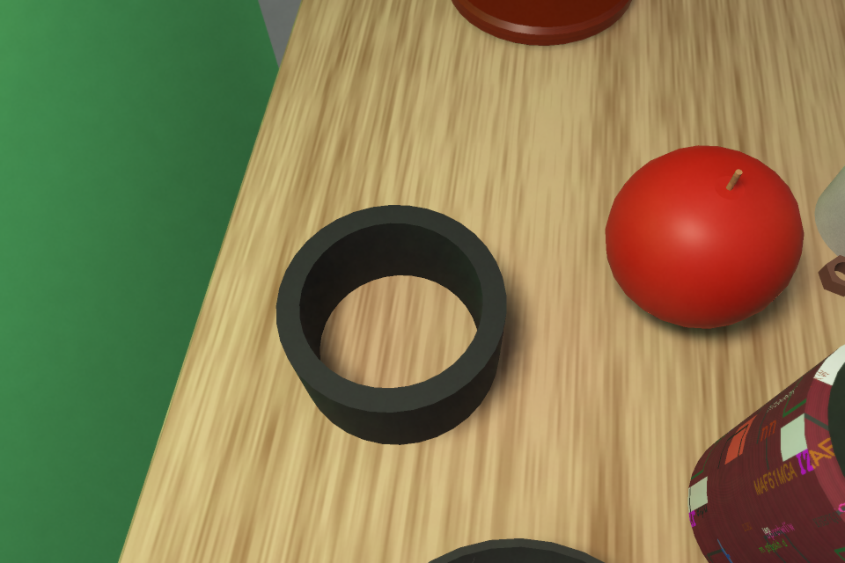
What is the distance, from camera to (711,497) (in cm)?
24.9

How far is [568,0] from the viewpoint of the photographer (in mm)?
407

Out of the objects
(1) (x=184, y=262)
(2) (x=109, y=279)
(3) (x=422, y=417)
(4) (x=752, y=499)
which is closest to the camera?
(4) (x=752, y=499)

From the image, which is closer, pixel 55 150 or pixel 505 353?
pixel 505 353

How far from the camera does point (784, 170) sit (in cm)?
35.8

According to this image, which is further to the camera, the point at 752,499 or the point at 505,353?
the point at 505,353

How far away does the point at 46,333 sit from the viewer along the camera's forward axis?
451 millimetres

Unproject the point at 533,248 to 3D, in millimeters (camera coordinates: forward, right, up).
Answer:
(342, 57, 17)

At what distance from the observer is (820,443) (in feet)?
0.589

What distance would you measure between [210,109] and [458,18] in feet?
1.097

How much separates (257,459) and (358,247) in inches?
4.11

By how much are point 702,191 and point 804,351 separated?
0.104 meters

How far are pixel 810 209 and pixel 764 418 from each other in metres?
0.176

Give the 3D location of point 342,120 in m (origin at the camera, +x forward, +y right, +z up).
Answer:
(0.388, -0.046, 0.093)

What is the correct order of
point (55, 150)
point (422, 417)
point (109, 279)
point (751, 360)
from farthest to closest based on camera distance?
point (109, 279)
point (55, 150)
point (751, 360)
point (422, 417)

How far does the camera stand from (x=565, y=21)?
398 mm

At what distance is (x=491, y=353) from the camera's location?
265mm

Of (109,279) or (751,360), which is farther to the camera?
(109,279)

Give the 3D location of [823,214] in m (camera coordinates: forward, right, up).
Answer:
(0.335, 0.200, 0.034)

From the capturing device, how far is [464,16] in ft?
1.373

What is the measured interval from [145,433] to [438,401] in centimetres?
43.7

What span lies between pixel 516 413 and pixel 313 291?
10.6cm

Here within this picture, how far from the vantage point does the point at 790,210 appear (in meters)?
0.268
